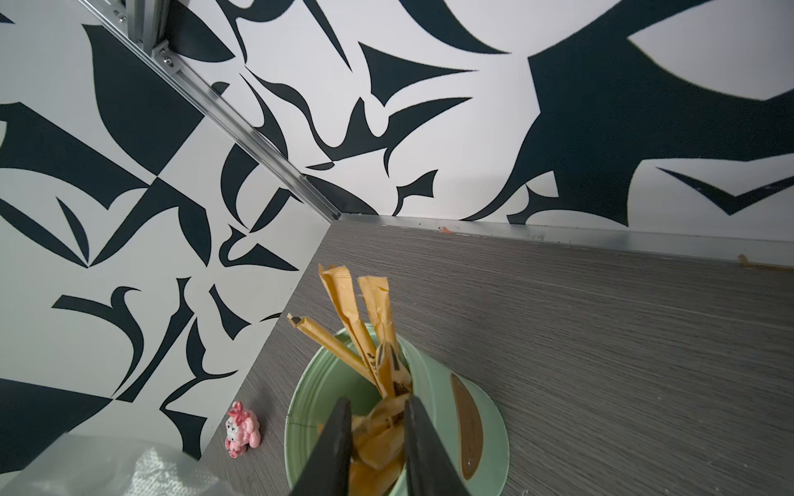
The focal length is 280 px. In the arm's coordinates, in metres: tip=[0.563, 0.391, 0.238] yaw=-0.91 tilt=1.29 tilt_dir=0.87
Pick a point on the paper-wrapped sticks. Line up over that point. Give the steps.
Paper-wrapped sticks: pixel (341, 292)
Spot straight below the gripper: (541, 480)
Gap right in the picture ≈ -0.029 m
Gap up in the picture ≈ 0.058 m
Picture right, in the arm's axes = (cos(yaw), sin(yaw)) = (cos(-0.91), sin(-0.91)) = (0.614, -0.790)
Picture up, in the arm's axes = (-sin(yaw), cos(yaw)) = (0.790, 0.614)
Move = gap right × picture right + gap up × picture up = -0.029 × (0.614, -0.790) + 0.058 × (0.790, 0.614) = (0.028, 0.059) m
Target = tip + move = (0.563, 0.391) + (0.028, 0.059) = (0.591, 0.450) m
Distance to move = √(0.028² + 0.059²) = 0.065 m
Already lined up (within 0.02 m)? 0.065 ≥ 0.02, so no
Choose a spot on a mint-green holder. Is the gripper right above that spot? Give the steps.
Mint-green holder: pixel (313, 387)
Spot straight below the gripper: (541, 480)
Gap right in the picture ≈ -0.113 m
Gap up in the picture ≈ 0.046 m
Picture right, in the arm's axes = (cos(yaw), sin(yaw)) = (cos(-0.91), sin(-0.91)) = (0.614, -0.790)
Picture up, in the arm's axes = (-sin(yaw), cos(yaw)) = (0.790, 0.614)
Move = gap right × picture right + gap up × picture up = -0.113 × (0.614, -0.790) + 0.046 × (0.790, 0.614) = (-0.033, 0.118) m
Target = tip + move = (0.563, 0.391) + (-0.033, 0.118) = (0.530, 0.509) m
Distance to move = √((-0.033)² + 0.118²) = 0.123 m
Lined up (within 0.02 m)? 0.123 ≥ 0.02, so no
